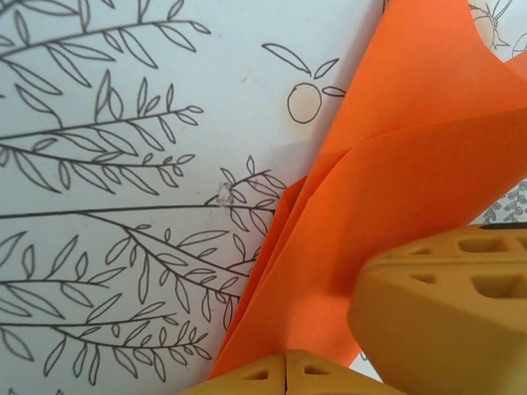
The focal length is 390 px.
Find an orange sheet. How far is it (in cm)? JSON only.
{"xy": [439, 126], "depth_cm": 8.8}
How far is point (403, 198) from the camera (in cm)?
9.3
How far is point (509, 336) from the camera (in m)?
0.061
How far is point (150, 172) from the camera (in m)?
0.065
